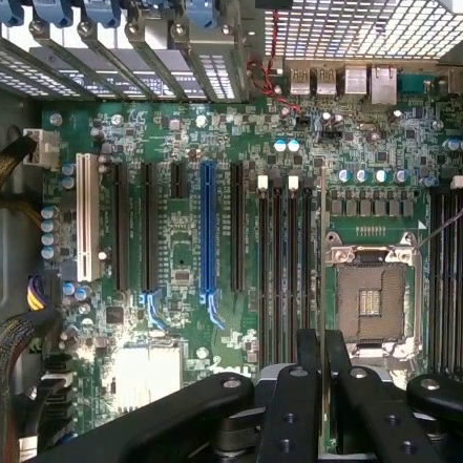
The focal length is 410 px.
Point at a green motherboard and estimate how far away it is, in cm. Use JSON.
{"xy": [236, 206], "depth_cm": 28.6}
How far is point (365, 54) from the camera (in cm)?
25.0
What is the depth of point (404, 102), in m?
0.298
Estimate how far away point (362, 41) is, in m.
0.229
